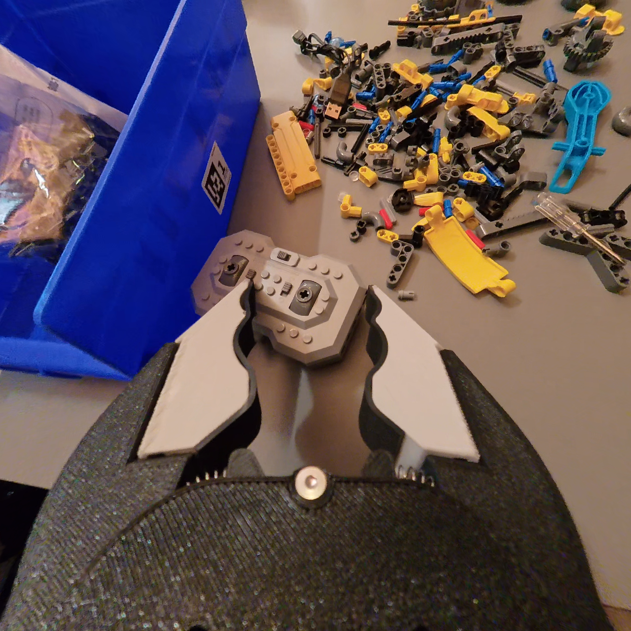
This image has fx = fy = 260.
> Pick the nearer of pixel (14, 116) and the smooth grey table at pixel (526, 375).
smooth grey table at pixel (526, 375)
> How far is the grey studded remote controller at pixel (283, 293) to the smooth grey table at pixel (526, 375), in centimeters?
14.2
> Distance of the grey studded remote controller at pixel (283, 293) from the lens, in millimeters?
149
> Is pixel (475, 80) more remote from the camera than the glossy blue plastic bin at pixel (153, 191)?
yes
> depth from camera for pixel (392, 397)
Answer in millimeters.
75
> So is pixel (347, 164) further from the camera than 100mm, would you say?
yes
